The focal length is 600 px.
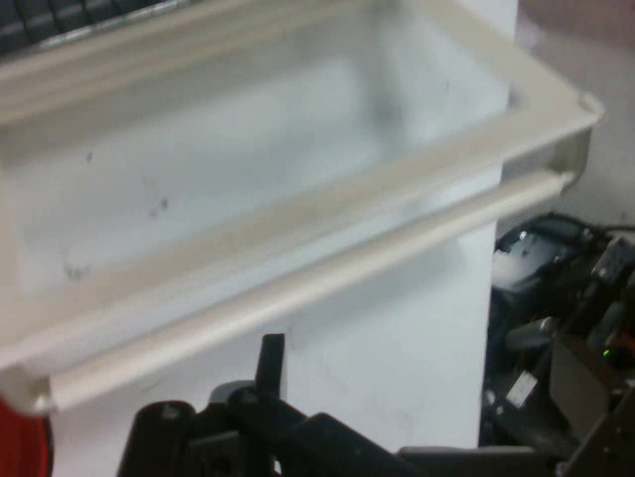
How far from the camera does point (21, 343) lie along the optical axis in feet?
0.99

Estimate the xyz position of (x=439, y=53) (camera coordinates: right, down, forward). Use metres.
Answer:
(0.107, -0.164, 0.536)

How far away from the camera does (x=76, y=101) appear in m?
0.49

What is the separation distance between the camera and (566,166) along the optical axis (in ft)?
1.22

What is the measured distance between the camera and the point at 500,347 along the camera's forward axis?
815 mm

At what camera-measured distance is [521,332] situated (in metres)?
0.77

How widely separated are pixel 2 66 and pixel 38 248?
143mm

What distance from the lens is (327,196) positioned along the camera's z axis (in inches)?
13.41

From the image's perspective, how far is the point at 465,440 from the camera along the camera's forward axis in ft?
1.42

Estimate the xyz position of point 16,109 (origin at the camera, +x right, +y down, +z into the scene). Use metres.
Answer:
(-0.235, -0.100, 0.472)

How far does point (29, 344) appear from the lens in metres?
0.30

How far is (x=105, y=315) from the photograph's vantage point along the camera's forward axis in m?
0.31

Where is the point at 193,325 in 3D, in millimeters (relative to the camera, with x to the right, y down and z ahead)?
(-68, 48, 331)
